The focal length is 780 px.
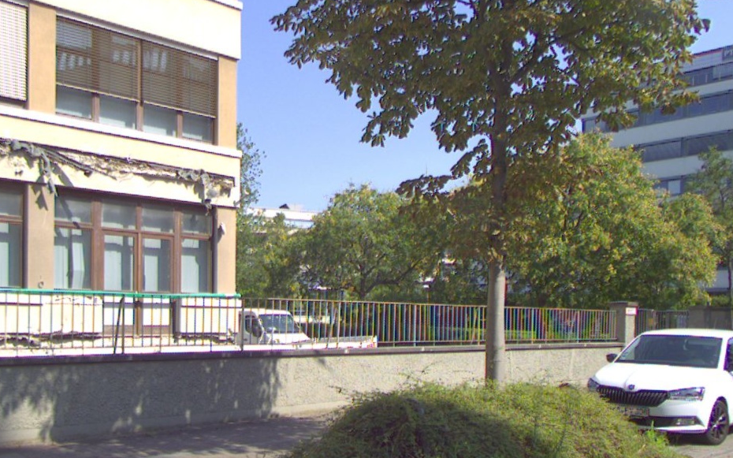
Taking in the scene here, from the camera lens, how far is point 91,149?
19103 millimetres

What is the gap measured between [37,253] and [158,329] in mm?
4042

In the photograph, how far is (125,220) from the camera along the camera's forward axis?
2037 cm

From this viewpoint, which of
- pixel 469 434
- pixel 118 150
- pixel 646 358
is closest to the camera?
pixel 469 434

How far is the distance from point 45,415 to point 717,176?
32809mm

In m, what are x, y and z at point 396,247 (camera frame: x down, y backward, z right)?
(0.79, -35.60, 1.23)

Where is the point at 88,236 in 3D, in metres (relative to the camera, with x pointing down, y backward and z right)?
(0.12, -19.34, -7.10)

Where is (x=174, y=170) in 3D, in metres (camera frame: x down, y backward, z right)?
(-1.54, -20.85, -5.19)

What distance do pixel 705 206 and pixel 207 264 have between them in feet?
61.2

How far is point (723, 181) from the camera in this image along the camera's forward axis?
1422 inches

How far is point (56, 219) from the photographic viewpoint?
1848 centimetres

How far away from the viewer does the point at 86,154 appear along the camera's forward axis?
18.9 metres

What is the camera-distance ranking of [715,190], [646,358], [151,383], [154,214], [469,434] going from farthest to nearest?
[715,190]
[154,214]
[646,358]
[151,383]
[469,434]

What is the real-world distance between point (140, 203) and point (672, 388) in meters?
14.0

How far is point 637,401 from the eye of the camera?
1088 cm

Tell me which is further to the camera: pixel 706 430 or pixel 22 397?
pixel 706 430

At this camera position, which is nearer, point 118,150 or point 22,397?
point 22,397

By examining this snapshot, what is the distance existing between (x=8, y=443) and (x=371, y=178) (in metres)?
32.0

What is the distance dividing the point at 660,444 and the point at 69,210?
14.7m

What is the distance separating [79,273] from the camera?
18973 mm

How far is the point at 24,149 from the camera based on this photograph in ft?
57.9

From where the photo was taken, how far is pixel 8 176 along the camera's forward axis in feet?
57.0

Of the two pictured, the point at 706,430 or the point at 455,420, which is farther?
the point at 706,430
